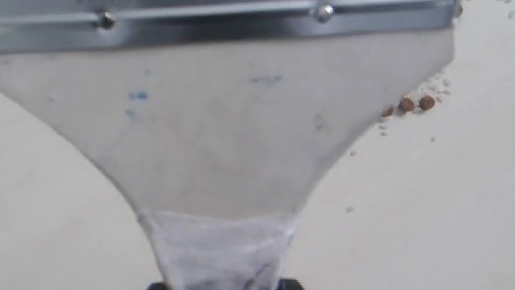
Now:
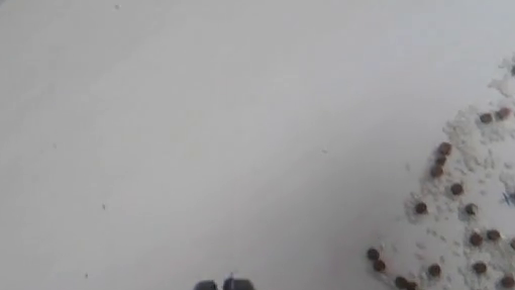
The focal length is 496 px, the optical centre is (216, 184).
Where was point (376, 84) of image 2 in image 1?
out of view
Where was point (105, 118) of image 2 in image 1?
out of view
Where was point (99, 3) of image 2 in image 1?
out of view
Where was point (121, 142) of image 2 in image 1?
out of view
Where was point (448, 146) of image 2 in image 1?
out of view
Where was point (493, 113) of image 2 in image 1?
out of view
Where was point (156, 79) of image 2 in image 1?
out of view
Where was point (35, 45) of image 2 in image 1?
out of view
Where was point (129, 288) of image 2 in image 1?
out of view
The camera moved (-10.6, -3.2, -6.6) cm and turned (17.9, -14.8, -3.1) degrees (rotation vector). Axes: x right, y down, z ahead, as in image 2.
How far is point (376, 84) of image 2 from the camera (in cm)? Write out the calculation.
Match in image 1: out of view, so can't triangulate
Estimated depth ≈ 36.5 cm
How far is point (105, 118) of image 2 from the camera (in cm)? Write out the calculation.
Match in image 1: out of view, so can't triangulate
Estimated depth ≈ 38.4 cm
